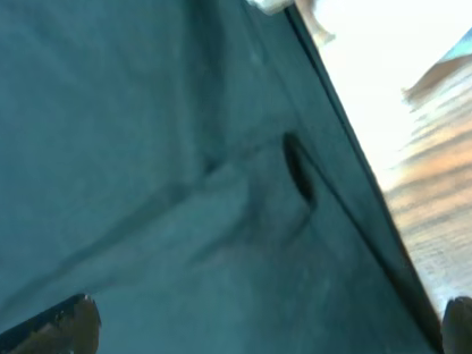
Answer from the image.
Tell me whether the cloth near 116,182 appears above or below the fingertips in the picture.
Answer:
above
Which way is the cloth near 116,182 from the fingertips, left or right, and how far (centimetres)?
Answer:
left by 9.0 cm
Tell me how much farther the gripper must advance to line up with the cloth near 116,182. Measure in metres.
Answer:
0.121 m
